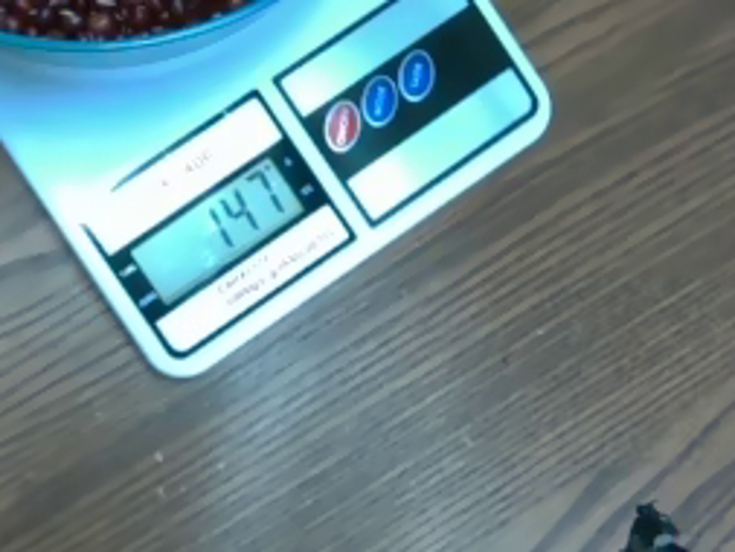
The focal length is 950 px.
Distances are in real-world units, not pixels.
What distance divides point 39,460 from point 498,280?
0.158 meters

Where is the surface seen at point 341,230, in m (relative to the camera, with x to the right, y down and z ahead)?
(-0.009, -0.014, 0.296)

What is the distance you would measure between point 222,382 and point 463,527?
0.088 m

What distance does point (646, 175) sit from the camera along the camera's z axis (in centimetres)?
33.7

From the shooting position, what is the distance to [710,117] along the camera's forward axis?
34.4 centimetres

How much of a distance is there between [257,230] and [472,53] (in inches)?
3.49

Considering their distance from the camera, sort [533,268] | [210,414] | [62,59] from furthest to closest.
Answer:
[533,268]
[210,414]
[62,59]

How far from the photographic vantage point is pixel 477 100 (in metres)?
0.309

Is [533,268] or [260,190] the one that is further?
[533,268]

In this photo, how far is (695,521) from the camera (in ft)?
1.079

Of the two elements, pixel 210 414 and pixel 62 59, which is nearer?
pixel 62 59

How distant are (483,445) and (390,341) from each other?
44 millimetres

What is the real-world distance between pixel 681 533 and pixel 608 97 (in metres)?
0.143

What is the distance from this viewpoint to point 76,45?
7.77 inches

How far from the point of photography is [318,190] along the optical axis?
11.58 inches

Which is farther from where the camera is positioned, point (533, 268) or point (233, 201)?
point (533, 268)

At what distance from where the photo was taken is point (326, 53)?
0.967ft

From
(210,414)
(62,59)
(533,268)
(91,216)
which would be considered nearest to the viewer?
(62,59)

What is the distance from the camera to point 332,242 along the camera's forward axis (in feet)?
0.969

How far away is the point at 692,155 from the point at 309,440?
6.29 inches

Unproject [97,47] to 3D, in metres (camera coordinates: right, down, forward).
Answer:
(-0.059, -0.050, 0.198)

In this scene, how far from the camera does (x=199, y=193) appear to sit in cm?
28.4

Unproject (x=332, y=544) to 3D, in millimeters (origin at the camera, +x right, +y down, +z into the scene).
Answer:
(-12, 84, 302)
